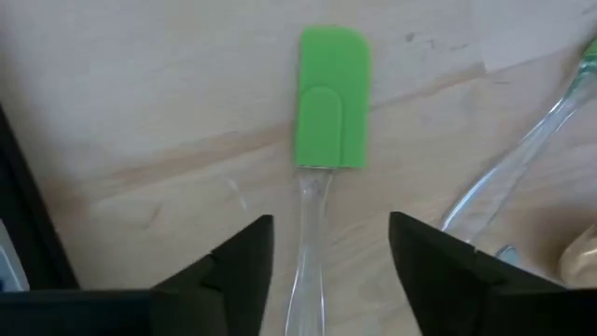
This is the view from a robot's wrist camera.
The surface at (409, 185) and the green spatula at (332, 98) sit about 5.6 cm from each other.
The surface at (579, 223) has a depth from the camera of 15.0 cm.
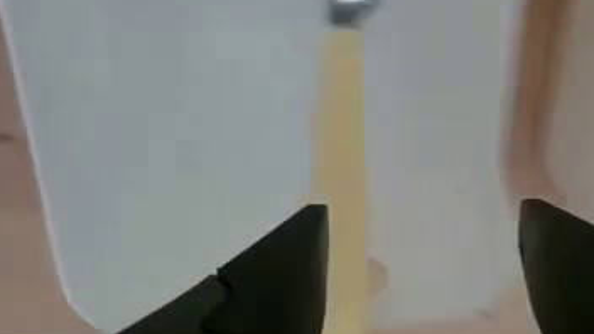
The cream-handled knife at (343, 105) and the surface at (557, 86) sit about 9.6 cm from each other.
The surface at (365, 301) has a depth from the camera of 28.5 cm.
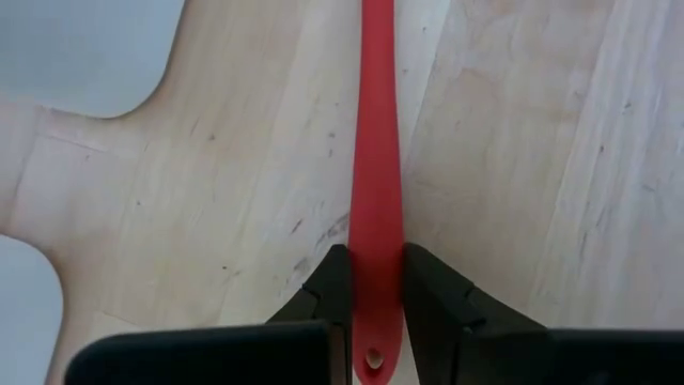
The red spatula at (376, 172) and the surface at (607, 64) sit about 6.3 cm from each other.
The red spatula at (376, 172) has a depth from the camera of 8.6 cm.
